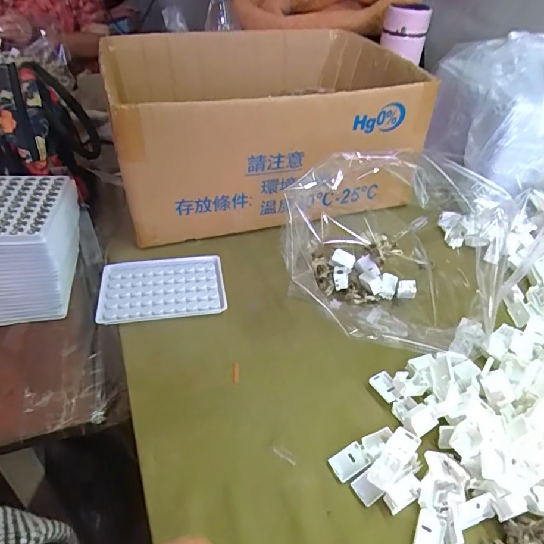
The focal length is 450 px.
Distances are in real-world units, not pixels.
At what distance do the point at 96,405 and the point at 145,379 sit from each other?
6.3 cm

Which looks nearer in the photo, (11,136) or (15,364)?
(15,364)

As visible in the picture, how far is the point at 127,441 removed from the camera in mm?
1019

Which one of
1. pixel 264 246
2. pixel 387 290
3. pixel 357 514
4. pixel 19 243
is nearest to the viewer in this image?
pixel 357 514

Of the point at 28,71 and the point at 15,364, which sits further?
the point at 28,71

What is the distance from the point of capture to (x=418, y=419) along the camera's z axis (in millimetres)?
360

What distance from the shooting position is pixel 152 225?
0.520m

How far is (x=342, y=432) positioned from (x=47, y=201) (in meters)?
0.381

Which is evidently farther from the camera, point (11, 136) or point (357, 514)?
point (11, 136)

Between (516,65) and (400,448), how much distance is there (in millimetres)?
486

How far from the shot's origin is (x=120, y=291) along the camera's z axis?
18.81 inches

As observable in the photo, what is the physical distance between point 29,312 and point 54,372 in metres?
0.083

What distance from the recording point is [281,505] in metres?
0.318

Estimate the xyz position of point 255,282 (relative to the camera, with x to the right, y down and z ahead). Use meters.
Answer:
(-0.019, 0.012, 0.508)

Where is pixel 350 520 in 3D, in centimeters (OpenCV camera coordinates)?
(5.5, 17.4, 31.3)

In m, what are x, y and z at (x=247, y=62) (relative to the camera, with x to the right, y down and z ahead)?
(-0.039, -0.331, 0.703)

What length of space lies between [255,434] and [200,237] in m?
0.269

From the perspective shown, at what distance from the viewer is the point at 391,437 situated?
34.6 cm

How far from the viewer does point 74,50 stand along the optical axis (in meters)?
1.368

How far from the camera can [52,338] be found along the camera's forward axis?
0.487 metres

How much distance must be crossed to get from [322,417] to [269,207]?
0.893ft

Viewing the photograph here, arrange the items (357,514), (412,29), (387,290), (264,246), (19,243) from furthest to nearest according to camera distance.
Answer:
(412,29), (264,246), (387,290), (19,243), (357,514)

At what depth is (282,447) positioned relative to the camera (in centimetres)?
35.1
